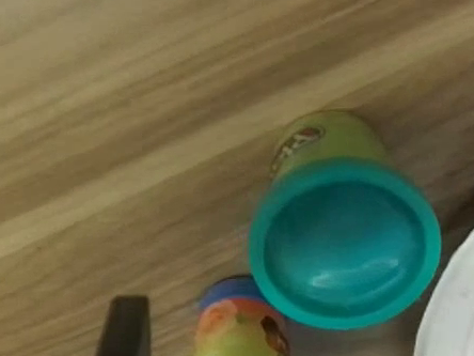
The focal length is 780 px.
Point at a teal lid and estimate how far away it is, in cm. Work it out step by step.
Pixel: (345, 243)
Edges: (249, 243), (440, 243)
Apparent size = 440 - 249 = 191 px
Physical size ~ 5.0 cm
Depth = focal length * physical size / apparent size = 780 * 5.0 / 191 = 20.4 cm
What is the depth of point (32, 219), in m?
0.27
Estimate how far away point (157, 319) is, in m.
0.29
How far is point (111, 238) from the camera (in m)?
0.27
